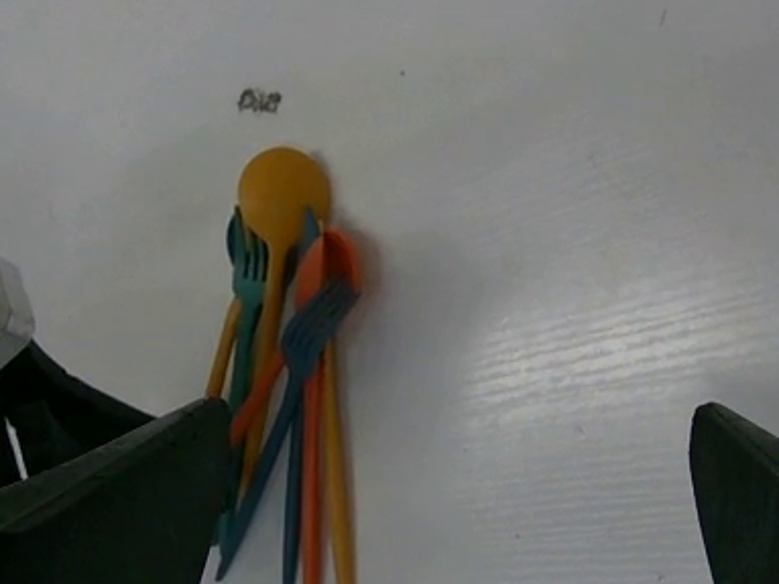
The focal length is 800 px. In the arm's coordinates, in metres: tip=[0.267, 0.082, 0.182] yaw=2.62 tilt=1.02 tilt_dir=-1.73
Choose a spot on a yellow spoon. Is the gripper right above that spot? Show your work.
Yellow spoon: at (281, 182)
Going straight down, the gripper lands at: (702, 388)
Offset right in the image ≈ -0.181 m
Offset up in the image ≈ 0.090 m
Image right, in the arm's axes = (cos(yaw), sin(yaw)) = (cos(2.62), sin(2.62)) = (-0.867, 0.498)
Image up, in the arm's axes = (-sin(yaw), cos(yaw)) = (-0.498, -0.867)
Move = offset right * image right + offset up * image up = -0.181 * (-0.867, 0.498) + 0.090 * (-0.498, -0.867) = (0.112, -0.168) m
Target = tip + move = (0.267, 0.082) + (0.112, -0.168) = (0.379, -0.086) m
Distance to move = sqrt(0.112^2 + (-0.168)^2) = 0.202 m
Lined up (within 0.02 m)? 0.202 >= 0.02, so no
